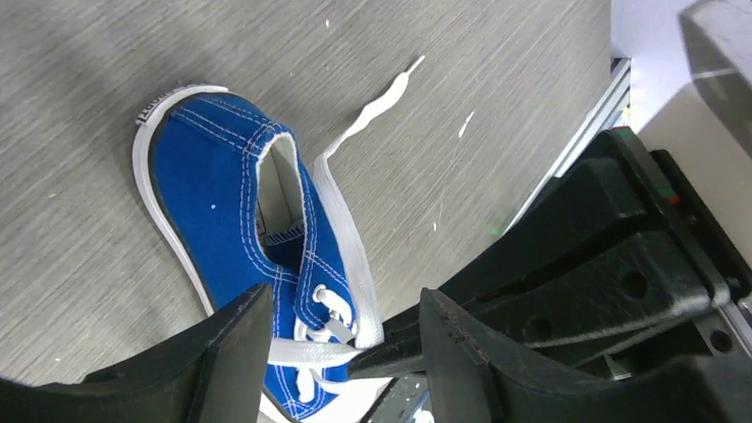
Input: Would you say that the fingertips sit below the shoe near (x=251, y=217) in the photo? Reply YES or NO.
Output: YES.
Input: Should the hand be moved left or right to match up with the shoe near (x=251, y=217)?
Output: Left.
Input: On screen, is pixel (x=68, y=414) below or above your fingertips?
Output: Below.
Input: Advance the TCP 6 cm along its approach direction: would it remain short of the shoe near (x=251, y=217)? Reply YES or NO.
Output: NO.
